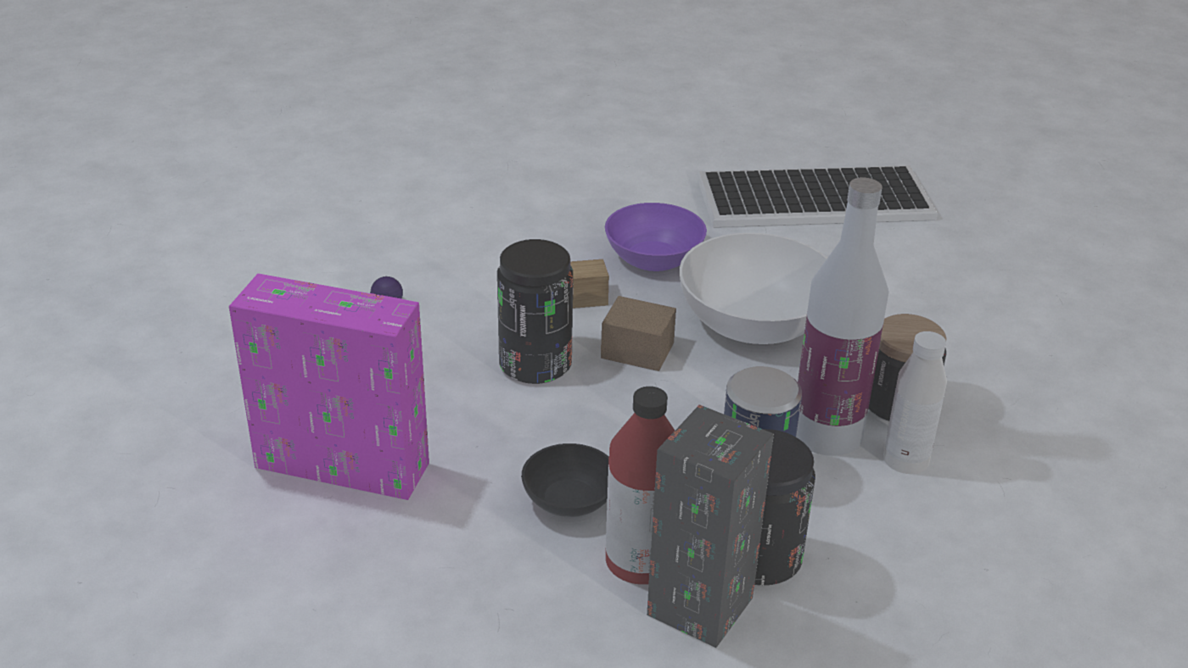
From where the picture was taken, the bowl at (567, 479) is about 4.6 feet away.
The point at (84, 58) lies at roughly 7.1 feet from the camera.
Seen from the camera, the point at (314, 346) lies at a depth of 4.2 feet.
